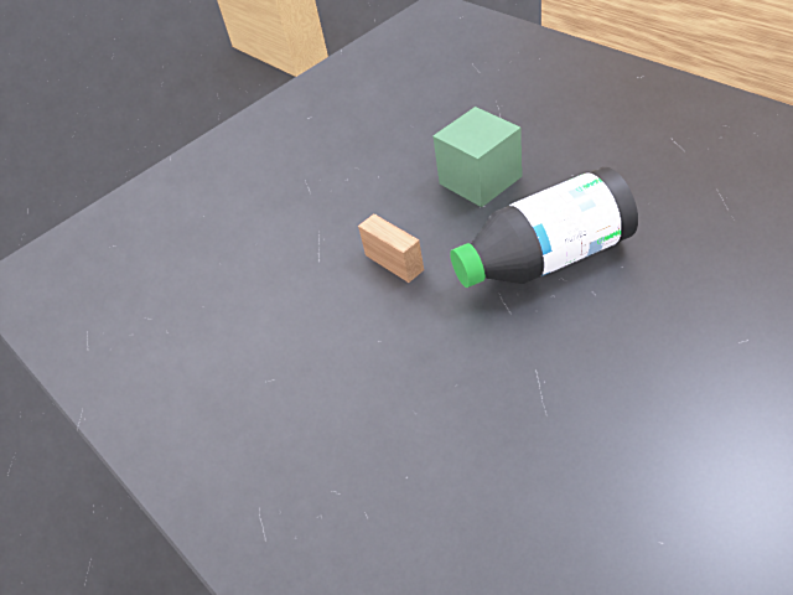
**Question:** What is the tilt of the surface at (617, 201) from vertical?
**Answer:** 48 deg

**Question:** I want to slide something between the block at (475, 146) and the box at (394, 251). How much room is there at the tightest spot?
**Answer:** 8.4 cm

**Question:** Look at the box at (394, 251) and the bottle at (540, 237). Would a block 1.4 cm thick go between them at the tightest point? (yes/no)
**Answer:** yes

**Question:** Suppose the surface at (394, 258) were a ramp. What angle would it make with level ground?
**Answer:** 90 deg

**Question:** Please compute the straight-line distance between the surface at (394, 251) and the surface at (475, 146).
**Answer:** 11.5 cm

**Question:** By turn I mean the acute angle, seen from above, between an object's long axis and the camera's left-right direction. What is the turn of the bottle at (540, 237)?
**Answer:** 24 deg

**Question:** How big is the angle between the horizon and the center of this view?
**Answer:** 47 deg

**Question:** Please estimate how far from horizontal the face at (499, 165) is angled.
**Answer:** 90 deg

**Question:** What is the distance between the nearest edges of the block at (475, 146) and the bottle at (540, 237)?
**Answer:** 5.2 cm

